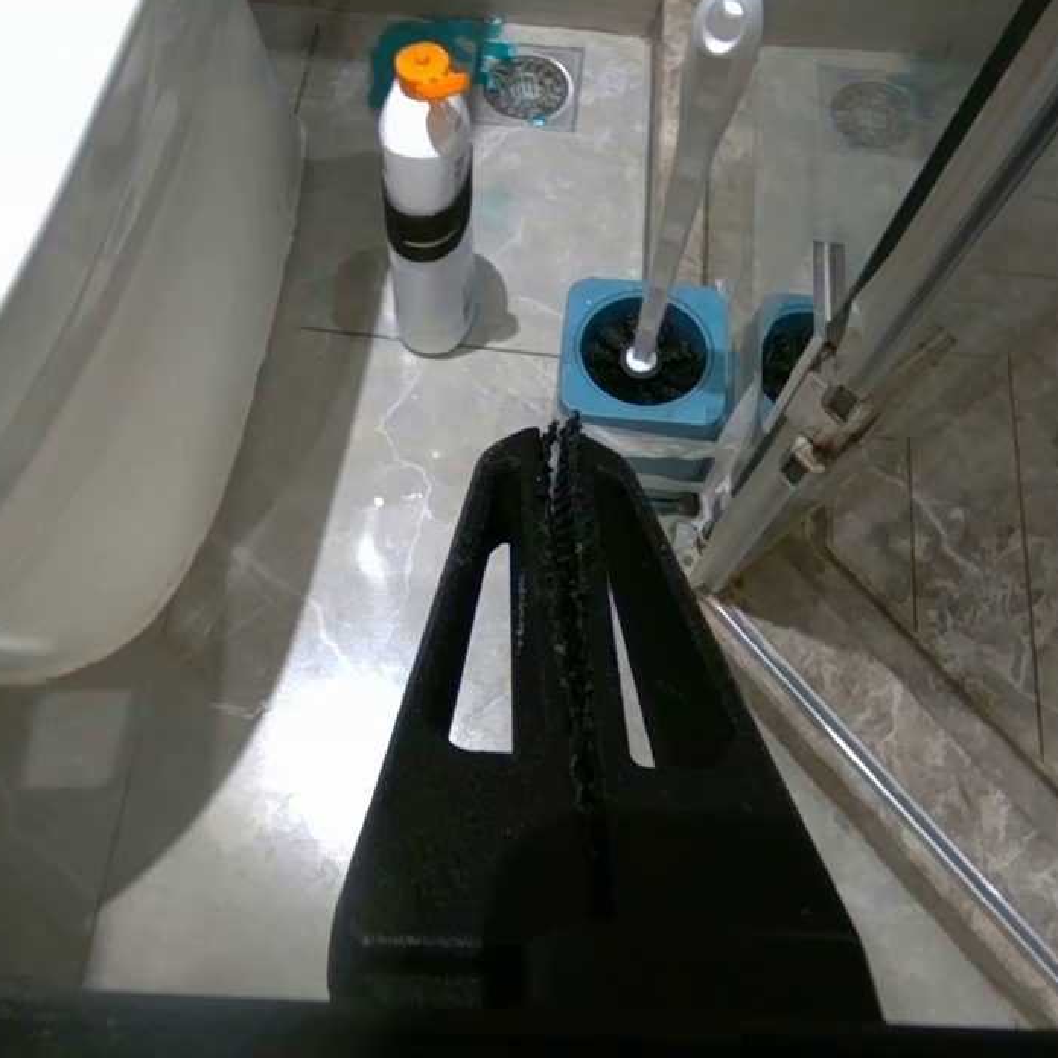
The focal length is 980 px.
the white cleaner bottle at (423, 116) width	59 millimetres
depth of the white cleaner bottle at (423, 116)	598 millimetres
